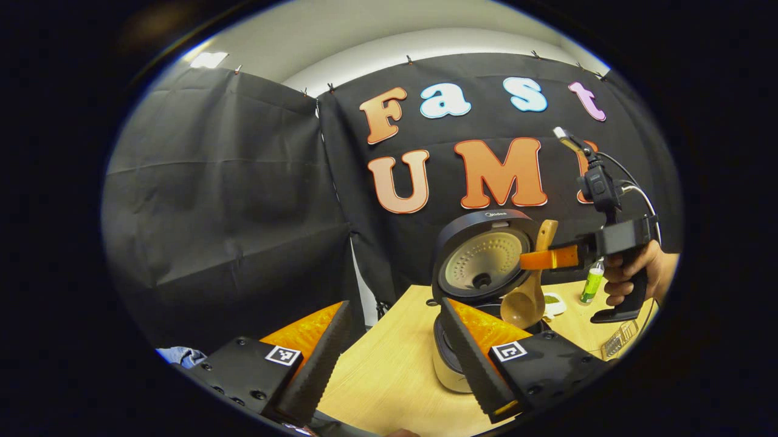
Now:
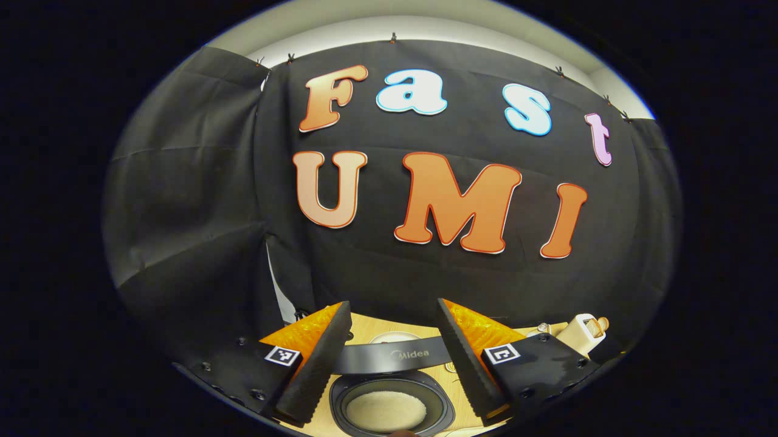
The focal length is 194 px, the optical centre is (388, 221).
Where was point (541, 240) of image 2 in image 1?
[574, 188]
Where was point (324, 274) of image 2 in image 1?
[408, 257]
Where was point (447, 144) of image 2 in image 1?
[480, 132]
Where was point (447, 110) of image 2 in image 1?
[472, 109]
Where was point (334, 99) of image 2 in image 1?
[389, 116]
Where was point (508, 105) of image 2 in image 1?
[511, 95]
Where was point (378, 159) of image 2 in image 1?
[436, 152]
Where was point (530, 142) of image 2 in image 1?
[537, 117]
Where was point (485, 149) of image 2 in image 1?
[507, 129]
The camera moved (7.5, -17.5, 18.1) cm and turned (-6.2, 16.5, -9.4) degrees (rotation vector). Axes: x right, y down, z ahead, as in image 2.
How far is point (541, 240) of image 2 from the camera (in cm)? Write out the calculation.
In image 1: (574, 188)
Lens distortion: too large to triangulate
Depth ≈ 51.0 cm
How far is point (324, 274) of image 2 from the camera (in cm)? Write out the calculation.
In image 1: (408, 257)
Lens distortion: too large to triangulate
Depth ≈ 80.1 cm
